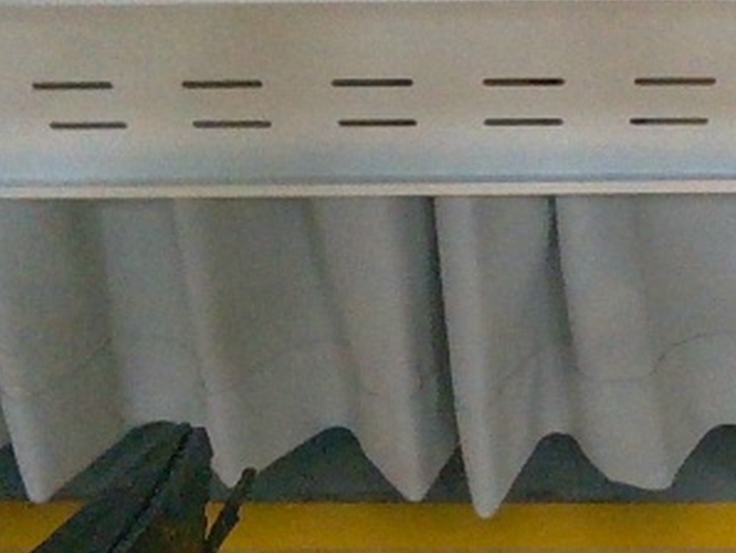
Depth check: which is nearer the camera, point (398, 448) or point (458, 260)?
Answer: The closer one is point (458, 260).
please estimate depth for point (243, 304)
Answer: 76.1 cm, roughly.
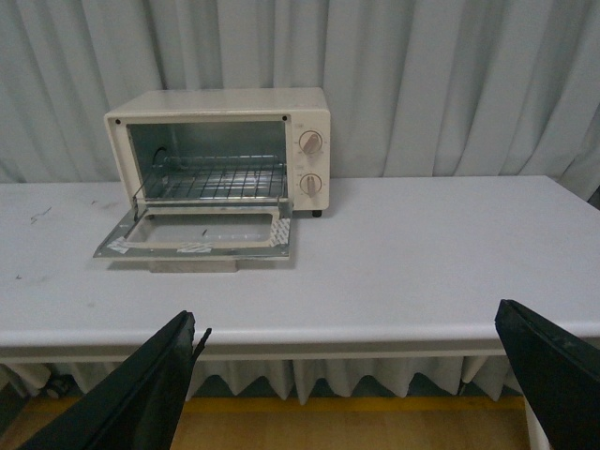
Depth check: which is nearer the camera, point (19, 211) or point (300, 371)?
Answer: The closer one is point (19, 211).
please estimate depth for point (339, 391)
Answer: 104.4 cm, roughly.
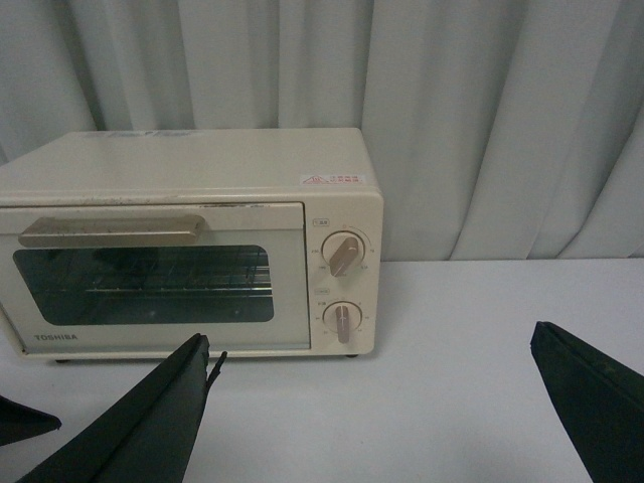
Depth check: which is nearer the camera, point (54, 44) or point (545, 186)?
Answer: The closer one is point (54, 44).
please estimate depth for point (361, 36)
Answer: 42.7 cm, roughly.
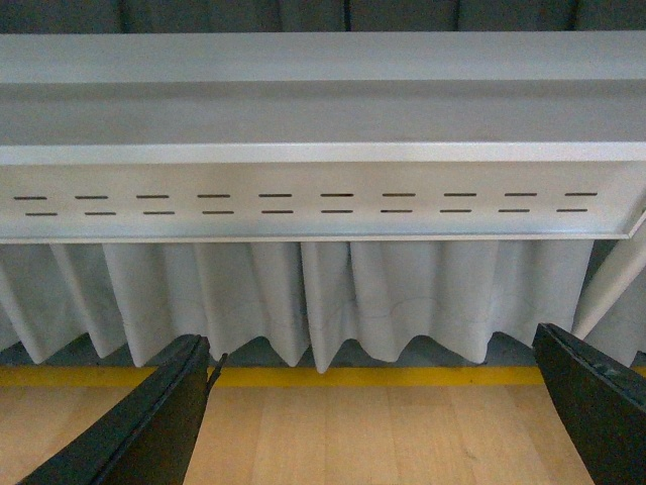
please estimate depth for point (263, 431)
Answer: 72.2 cm, roughly.
